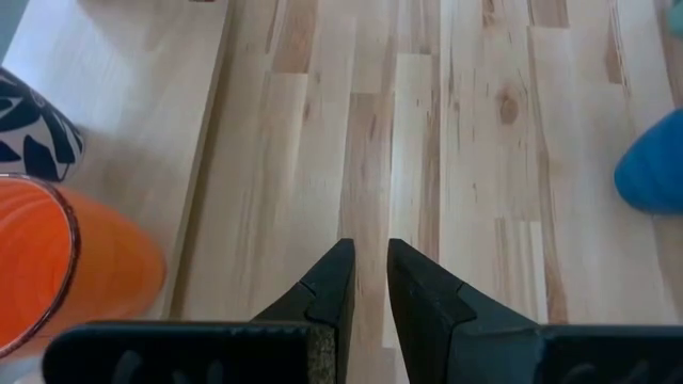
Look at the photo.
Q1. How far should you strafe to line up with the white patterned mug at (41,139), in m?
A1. That's 0.228 meters left.

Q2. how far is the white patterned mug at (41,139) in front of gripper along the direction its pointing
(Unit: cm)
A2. About 14.7 centimeters along the axis.

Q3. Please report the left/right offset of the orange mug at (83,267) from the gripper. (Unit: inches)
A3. 5.2 inches left to line up with the orange mug at (83,267).

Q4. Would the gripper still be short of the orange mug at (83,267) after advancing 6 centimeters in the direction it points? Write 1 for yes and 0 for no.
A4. 0

